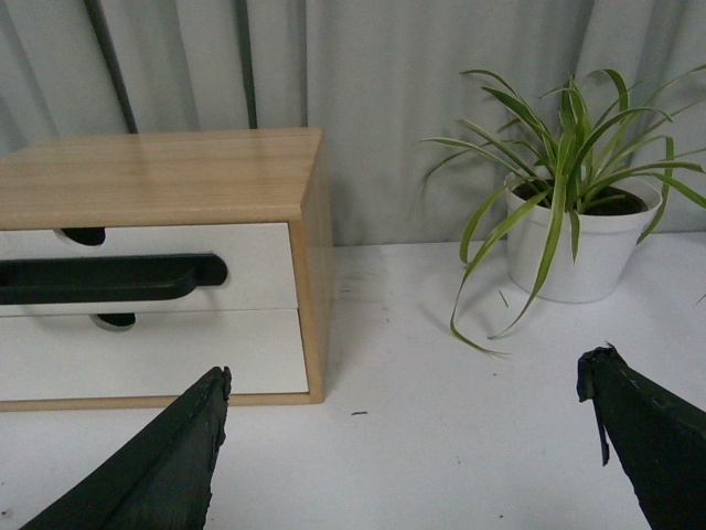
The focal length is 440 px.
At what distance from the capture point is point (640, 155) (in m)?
0.59

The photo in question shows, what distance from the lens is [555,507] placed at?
33.8cm

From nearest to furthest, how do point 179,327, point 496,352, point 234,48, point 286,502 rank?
point 286,502 → point 179,327 → point 496,352 → point 234,48

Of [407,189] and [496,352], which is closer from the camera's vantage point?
[496,352]

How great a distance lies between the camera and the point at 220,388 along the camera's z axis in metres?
0.10

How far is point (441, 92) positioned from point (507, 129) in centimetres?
11.2

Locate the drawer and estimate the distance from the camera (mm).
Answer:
[260, 247], 340 mm

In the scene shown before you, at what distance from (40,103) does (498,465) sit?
694mm

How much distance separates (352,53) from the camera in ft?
1.81

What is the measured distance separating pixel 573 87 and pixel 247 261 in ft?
1.52

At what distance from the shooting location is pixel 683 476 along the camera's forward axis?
75mm

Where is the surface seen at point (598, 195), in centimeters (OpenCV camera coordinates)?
(31.6, -9.6, 56.3)

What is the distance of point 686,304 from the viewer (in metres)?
0.56

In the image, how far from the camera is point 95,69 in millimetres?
553

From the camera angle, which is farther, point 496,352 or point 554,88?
point 554,88

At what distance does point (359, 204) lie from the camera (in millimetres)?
684

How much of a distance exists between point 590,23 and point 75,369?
682 millimetres

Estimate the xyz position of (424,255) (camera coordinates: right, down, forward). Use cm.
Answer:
(11.2, -2.3, 69.7)
